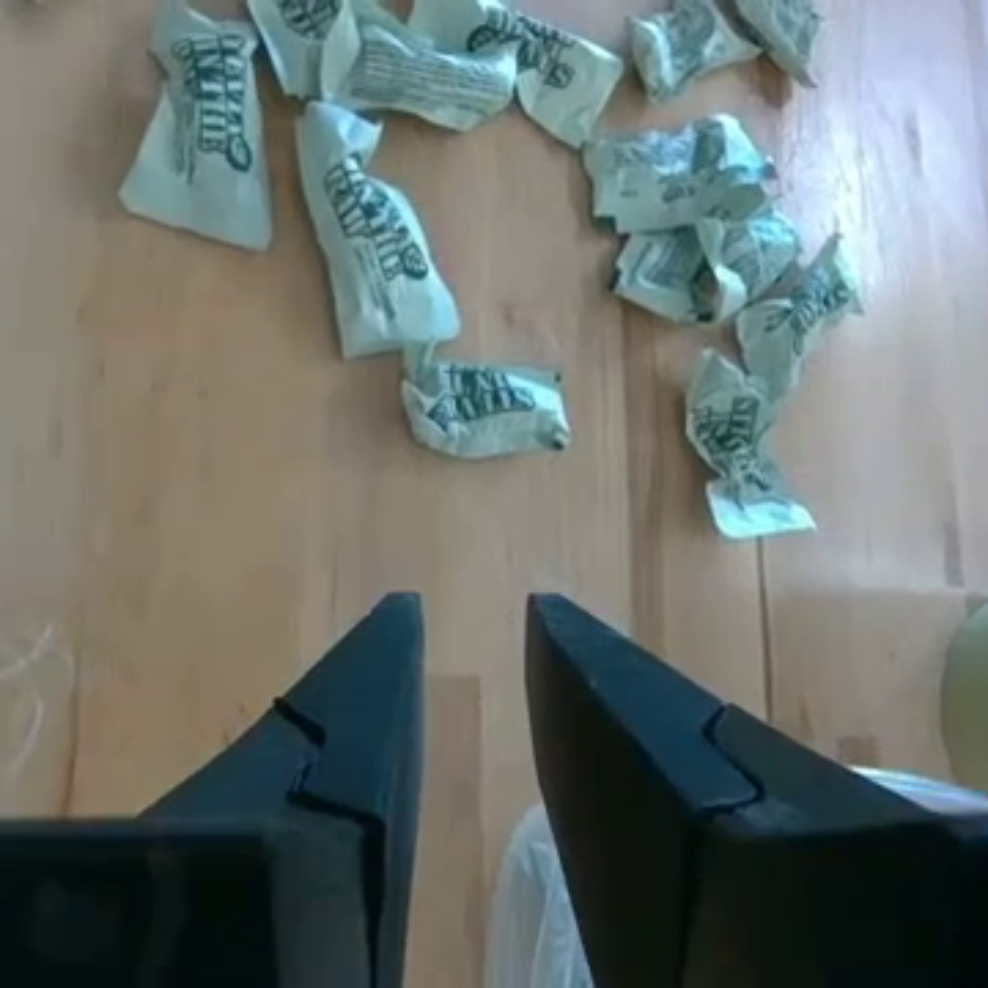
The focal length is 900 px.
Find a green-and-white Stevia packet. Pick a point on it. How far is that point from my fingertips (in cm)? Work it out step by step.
Where the fingertips would meet: at (494, 642), depth ~ 10.9 cm
Green-and-white Stevia packet: at (728, 421), depth ~ 24.1 cm
Ahead = object depth - fingertip depth = 24.1 - 10.9 = 13.2 cm
Right of the fingertips ~ 7.6 cm
Down from the fingertips ~ -3.7 cm
Straight-line distance = sqrt(ahead**2 + right**2 + down**2) = sqrt(13.2**2 + 7.6**2 + (-3.7)**2) = 15.7 cm
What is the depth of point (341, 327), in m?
0.199
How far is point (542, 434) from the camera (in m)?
0.213
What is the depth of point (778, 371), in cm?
25.2
